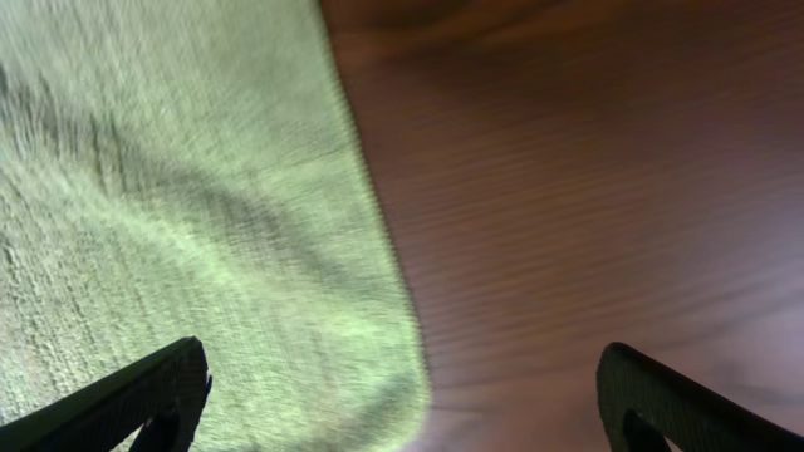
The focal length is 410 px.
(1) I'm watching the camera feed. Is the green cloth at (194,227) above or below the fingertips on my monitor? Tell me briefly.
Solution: The green cloth at (194,227) appears above the fingertips in the frame.
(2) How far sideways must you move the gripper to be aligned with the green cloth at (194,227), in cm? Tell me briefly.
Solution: 9.4 centimeters to the left.
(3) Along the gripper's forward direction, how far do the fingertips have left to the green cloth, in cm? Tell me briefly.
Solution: 9.6 centimeters in the pointing direction.
